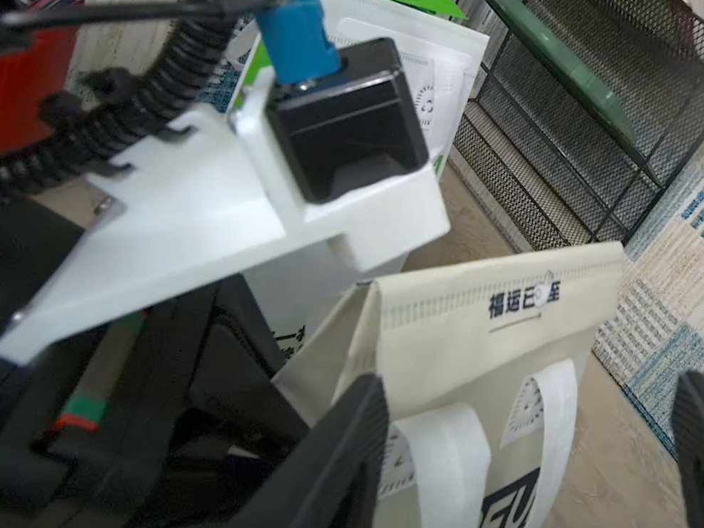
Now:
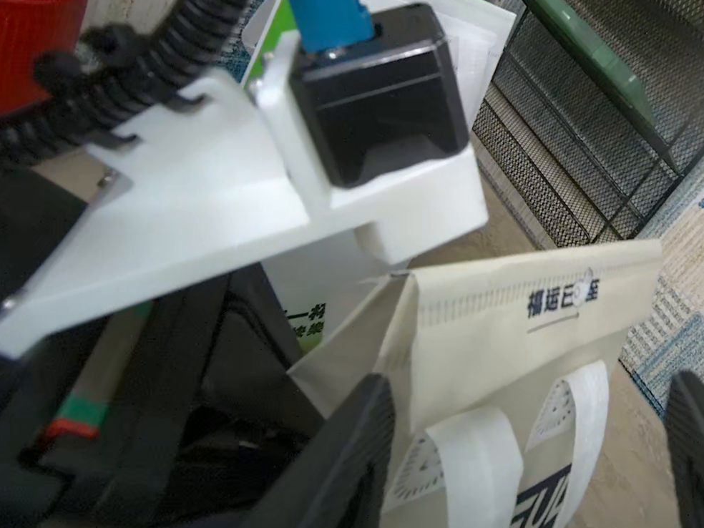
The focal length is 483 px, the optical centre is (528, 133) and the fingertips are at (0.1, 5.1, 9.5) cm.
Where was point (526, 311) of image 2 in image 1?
[488, 312]
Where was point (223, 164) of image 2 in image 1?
[208, 187]
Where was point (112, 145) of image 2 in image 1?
[109, 173]
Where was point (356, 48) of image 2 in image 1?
[325, 80]
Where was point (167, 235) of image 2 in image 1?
[158, 251]
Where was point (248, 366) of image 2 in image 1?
[233, 373]
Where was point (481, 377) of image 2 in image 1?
[445, 374]
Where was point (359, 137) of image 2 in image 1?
[328, 158]
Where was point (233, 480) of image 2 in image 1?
[220, 484]
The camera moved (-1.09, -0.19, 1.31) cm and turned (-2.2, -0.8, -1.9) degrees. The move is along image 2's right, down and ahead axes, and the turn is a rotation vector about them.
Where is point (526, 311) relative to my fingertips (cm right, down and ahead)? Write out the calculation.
Same point in image 1: (488, 312)
Lens distortion: small
Without the rotation = (488, 312) rotated by (2.2, 0.8, 1.9) degrees = (490, 290)
Shift in x = 490 − 526 = -36 px
Pixels from centre = 490 − 528 = -38 px
Depth = (focal length × move right − pixels from centre × move ahead) ÷ shift = (483 × (-1.09) − (-38) × 1.31) ÷ (-36) = (-526.47 − (-49.78)) ÷ (-36) = -476.69 ÷ (-36) = 13.2 cm
Right of the camera ≈ -0.1 cm
Down from the camera ≈ 4.5 cm
From the fingertips = (right, down, depth) − fingertips = (-0.1, 4.5, 13.2) − (0.1, 5.1, 9.5) = (-0.2, -0.6, 3.7) cm
Between the fingers? no
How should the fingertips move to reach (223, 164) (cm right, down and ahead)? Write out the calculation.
Same point in image 1: (208, 187)
Lens distortion: small
Without the rotation = (208, 187) rotated by (2.2, 0.8, 1.9) degrees = (217, 158)
Shift in x = 217 − 223 = -6 px, too small to triangulate
Estimated depth ≈ 9.8 cm
Right of the camera = (x − centre x) × depth ÷ focal length = (223 − 528) × 9.8 ÷ 483 = -6.2 cm
Down from the camera = (y − centre y) × depth ÷ focal length = (164 − 133) × 9.8 ÷ 483 = 0.6 cm
From the fingertips = (right, down, depth) − fingertips = (-6.2, 0.6, 9.8) − (0.1, 5.1, 9.5) = (-6.3, -4.5, 0.3) cm
Between the fingers? no
